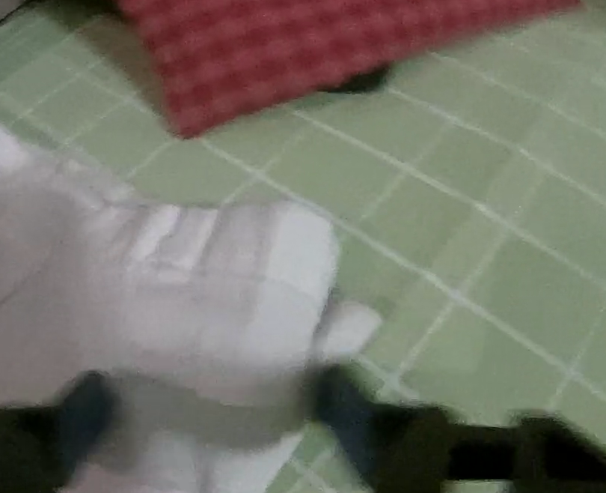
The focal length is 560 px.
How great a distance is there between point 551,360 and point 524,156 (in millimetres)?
88

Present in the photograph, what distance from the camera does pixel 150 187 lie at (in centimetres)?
21.7

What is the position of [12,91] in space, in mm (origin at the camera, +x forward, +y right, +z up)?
(279, -164, 90)

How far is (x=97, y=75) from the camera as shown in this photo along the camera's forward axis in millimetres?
274

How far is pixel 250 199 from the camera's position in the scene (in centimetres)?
20.7

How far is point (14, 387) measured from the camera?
160 mm

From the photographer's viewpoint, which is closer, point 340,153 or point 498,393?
point 498,393

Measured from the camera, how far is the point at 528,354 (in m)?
0.159

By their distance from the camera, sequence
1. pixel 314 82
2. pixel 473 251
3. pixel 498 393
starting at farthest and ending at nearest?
1. pixel 314 82
2. pixel 473 251
3. pixel 498 393

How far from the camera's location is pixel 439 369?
0.520ft

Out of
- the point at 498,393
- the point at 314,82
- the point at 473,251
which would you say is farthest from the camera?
the point at 314,82

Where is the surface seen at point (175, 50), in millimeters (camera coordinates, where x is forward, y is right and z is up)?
(222, -52, 83)

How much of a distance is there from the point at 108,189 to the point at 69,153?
3.7cm

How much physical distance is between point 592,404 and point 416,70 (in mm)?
166

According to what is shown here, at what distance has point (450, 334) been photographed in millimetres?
165

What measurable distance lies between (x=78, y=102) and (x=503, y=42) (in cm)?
22.0

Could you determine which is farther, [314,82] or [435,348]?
[314,82]

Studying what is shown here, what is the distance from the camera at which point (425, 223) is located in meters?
0.193

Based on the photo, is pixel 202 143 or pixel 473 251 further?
pixel 202 143

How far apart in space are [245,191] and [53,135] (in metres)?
0.110

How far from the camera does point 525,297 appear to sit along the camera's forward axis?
0.172m

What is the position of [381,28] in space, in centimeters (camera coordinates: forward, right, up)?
(23.2, 3.7, 9.5)

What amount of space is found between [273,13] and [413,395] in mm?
160
